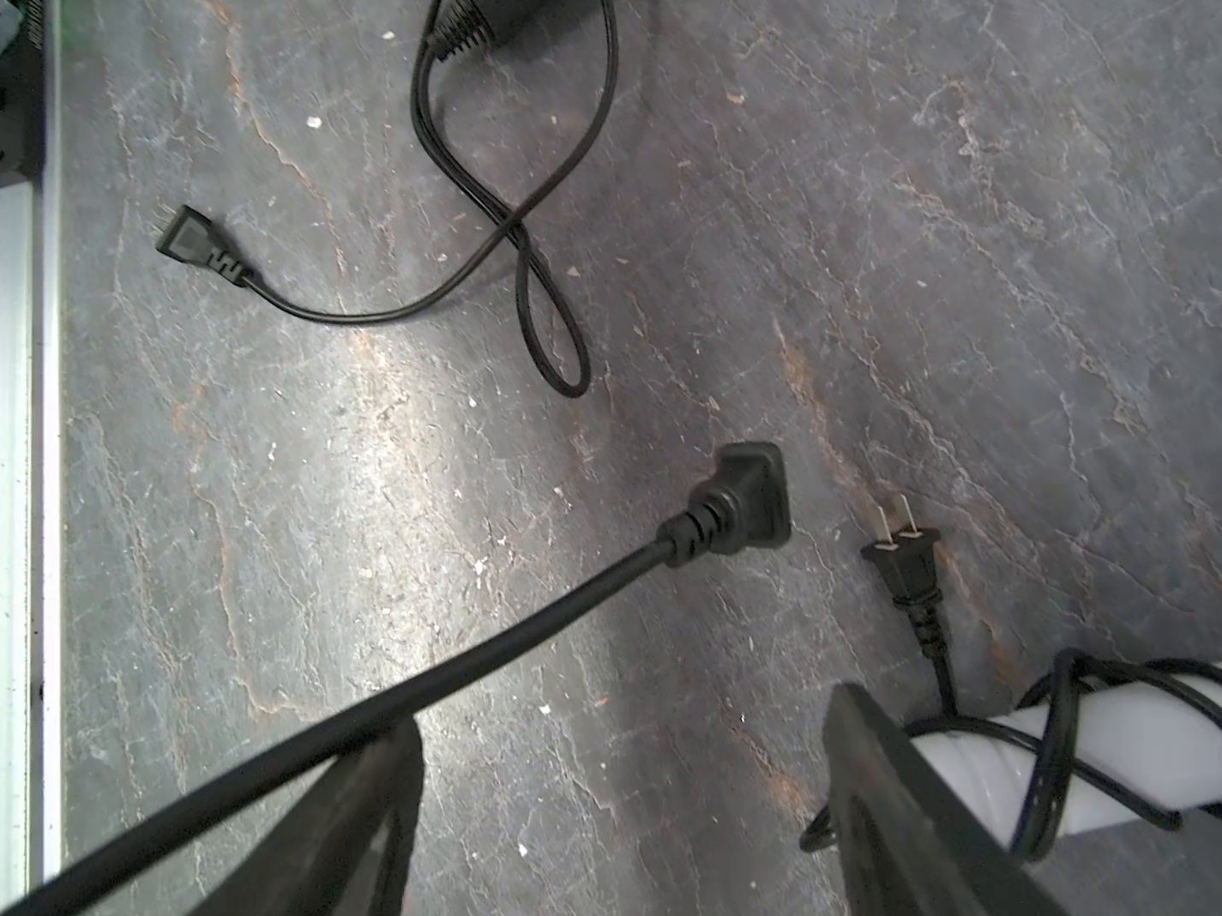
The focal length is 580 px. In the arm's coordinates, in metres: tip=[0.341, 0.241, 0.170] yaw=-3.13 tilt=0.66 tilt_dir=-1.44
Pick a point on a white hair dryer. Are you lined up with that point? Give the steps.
White hair dryer: pixel (1173, 742)
Where the gripper would land, going straight down: (645, 620)
Gap right in the picture ≈ 0.167 m
Gap up in the picture ≈ -0.025 m
Picture right, in the arm's axes = (cos(yaw), sin(yaw)) = (cos(-3.13), sin(-3.13)) = (-1.000, -0.012)
Picture up, in the arm's axes = (-sin(yaw), cos(yaw)) = (0.012, -1.000)
Move = gap right × picture right + gap up × picture up = 0.167 × (-1.000, -0.012) + (-0.025) × (0.012, -1.000) = (-0.167, 0.023) m
New position = tip + move = (0.341, 0.241) + (-0.167, 0.023) = (0.174, 0.264) m
Length of the move = √((-0.167)² + 0.023²) = 0.169 m
Lined up (within 0.02 m)? 0.169 ≥ 0.02, so no
